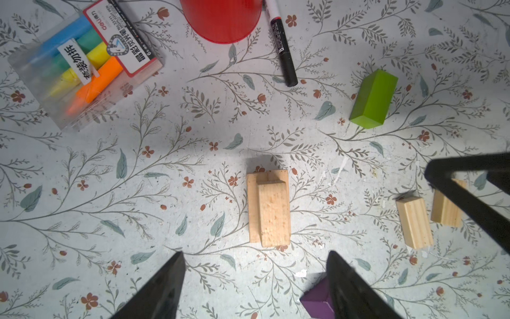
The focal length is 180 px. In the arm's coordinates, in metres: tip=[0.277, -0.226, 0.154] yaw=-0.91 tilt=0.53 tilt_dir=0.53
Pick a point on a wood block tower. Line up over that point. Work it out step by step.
Wood block tower: at (269, 210)
Spot straight below the gripper: (245, 207)
Offset right in the picture ≈ 0.023 m
Offset up in the picture ≈ 0.008 m
Picture right, in the arm's axes = (cos(yaw), sin(yaw)) = (cos(-0.91), sin(-0.91)) = (0.614, -0.790)
Picture up, in the arm's axes = (-sin(yaw), cos(yaw)) = (0.790, 0.614)
Move = offset right · picture right + offset up · picture up = 0.023 · (0.614, -0.790) + 0.008 · (0.790, 0.614) = (0.020, -0.013) m
New position = tip + move = (0.277, -0.226) + (0.020, -0.013) = (0.297, -0.239) m
Length of the move = √(0.020² + (-0.013)²) = 0.024 m
Lined up to begin with (within 0.02 m)? 0.024 ≥ 0.02, so no
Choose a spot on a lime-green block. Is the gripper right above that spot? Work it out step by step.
Lime-green block: at (372, 99)
Spot straight below the gripper: (245, 207)
Offset right in the picture ≈ 0.159 m
Offset up in the picture ≈ 0.127 m
Picture right, in the arm's axes = (cos(yaw), sin(yaw)) = (cos(-0.91), sin(-0.91)) = (0.614, -0.790)
Picture up, in the arm's axes = (-sin(yaw), cos(yaw)) = (0.790, 0.614)
Move = offset right · picture right + offset up · picture up = 0.159 · (0.614, -0.790) + 0.127 · (0.790, 0.614) = (0.198, -0.048) m
New position = tip + move = (0.277, -0.226) + (0.198, -0.048) = (0.475, -0.274) m
Length of the move = √(0.198² + (-0.048)²) = 0.204 m
Lined up (within 0.02 m)? 0.204 ≥ 0.02, so no
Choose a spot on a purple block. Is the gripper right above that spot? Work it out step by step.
Purple block: at (317, 301)
Spot straight below the gripper: (245, 207)
Offset right in the picture ≈ 0.089 m
Offset up in the picture ≈ -0.106 m
Picture right, in the arm's axes = (cos(yaw), sin(yaw)) = (cos(-0.91), sin(-0.91)) = (0.614, -0.790)
Picture up, in the arm's axes = (-sin(yaw), cos(yaw)) = (0.790, 0.614)
Move = offset right · picture right + offset up · picture up = 0.089 · (0.614, -0.790) + (-0.106) · (0.790, 0.614) = (-0.029, -0.135) m
New position = tip + move = (0.277, -0.226) + (-0.029, -0.135) = (0.248, -0.361) m
Length of the move = √((-0.029)² + (-0.135)²) = 0.138 m
Lined up (within 0.02 m)? 0.138 ≥ 0.02, so no
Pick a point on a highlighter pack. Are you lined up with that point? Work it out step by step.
Highlighter pack: at (82, 63)
Spot straight below the gripper: (245, 207)
Offset right in the picture ≈ -0.189 m
Offset up in the picture ≈ 0.164 m
Picture right, in the arm's axes = (cos(yaw), sin(yaw)) = (cos(-0.91), sin(-0.91)) = (0.614, -0.790)
Picture up, in the arm's axes = (-sin(yaw), cos(yaw)) = (0.790, 0.614)
Move = offset right · picture right + offset up · picture up = -0.189 · (0.614, -0.790) + 0.164 · (0.790, 0.614) = (0.014, 0.250) m
New position = tip + move = (0.277, -0.226) + (0.014, 0.250) = (0.291, 0.024) m
Length of the move = √(0.014² + 0.250²) = 0.250 m
Lined up (within 0.02 m)? 0.250 ≥ 0.02, so no
